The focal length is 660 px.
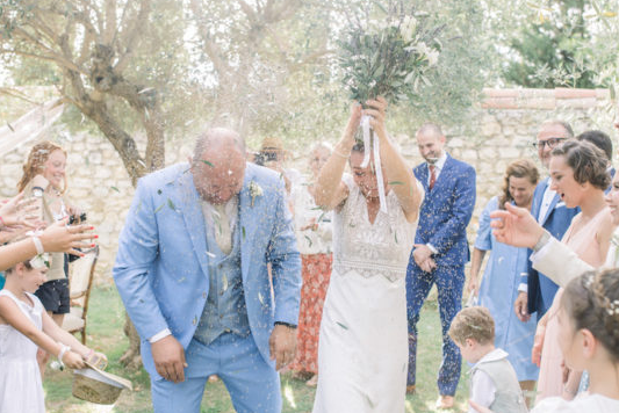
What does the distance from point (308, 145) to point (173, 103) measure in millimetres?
2598

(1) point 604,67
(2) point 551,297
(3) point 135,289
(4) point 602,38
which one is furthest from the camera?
(1) point 604,67

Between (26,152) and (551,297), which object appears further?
(26,152)

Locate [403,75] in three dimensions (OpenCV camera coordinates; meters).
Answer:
(0.53, -0.73, 3.69)

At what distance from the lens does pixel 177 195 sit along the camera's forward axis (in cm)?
391

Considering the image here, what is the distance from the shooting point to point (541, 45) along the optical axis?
63.1 feet

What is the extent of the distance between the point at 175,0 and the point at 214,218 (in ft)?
11.4

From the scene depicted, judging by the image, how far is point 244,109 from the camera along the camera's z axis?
21.5 ft

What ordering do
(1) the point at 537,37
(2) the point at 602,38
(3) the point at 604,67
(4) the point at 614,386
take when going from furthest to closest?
(1) the point at 537,37, (3) the point at 604,67, (2) the point at 602,38, (4) the point at 614,386

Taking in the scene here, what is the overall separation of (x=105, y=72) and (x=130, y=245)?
11.1ft

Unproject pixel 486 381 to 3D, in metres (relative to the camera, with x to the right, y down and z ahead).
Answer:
(1.01, 1.00, 3.71)

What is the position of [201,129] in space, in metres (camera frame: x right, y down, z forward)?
(-1.14, -0.81, 7.10)

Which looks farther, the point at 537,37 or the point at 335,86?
the point at 537,37

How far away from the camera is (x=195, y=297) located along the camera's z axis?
384 centimetres

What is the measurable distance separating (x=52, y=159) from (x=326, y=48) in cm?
305

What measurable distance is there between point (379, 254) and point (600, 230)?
1.28 metres

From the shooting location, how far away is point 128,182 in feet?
43.7

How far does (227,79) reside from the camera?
6.56 meters

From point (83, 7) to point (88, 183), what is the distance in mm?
7098

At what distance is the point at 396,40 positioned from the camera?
3634 millimetres

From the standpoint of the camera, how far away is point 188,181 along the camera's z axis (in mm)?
3974

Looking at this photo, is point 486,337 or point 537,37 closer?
point 486,337

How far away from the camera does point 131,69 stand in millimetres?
7128
